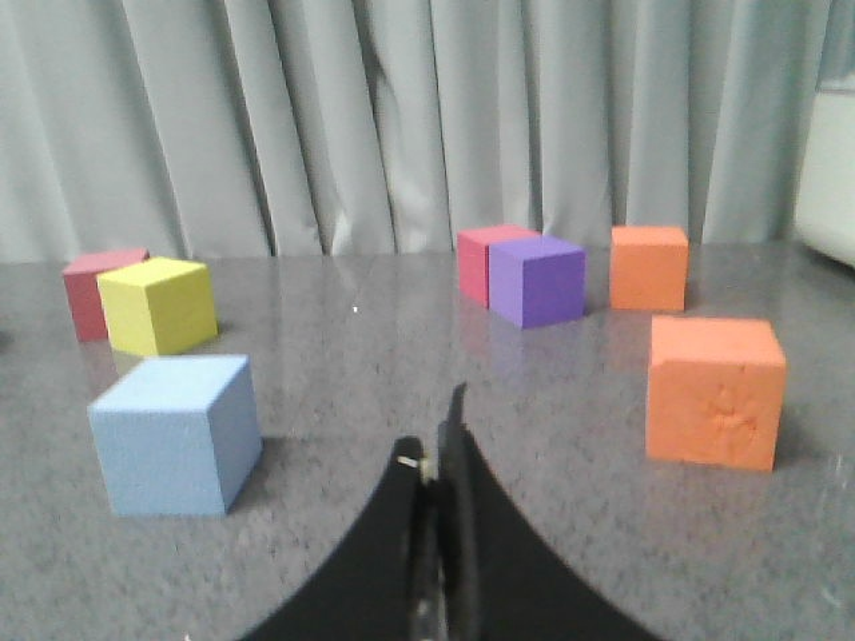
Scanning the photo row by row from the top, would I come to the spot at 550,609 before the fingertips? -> no
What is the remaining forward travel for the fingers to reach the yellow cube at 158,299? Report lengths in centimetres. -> 37.5 centimetres
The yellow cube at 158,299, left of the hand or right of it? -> left
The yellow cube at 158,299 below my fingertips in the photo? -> no
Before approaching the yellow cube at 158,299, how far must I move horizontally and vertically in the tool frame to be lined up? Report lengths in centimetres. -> left by 20.8 centimetres, then down by 10.3 centimetres
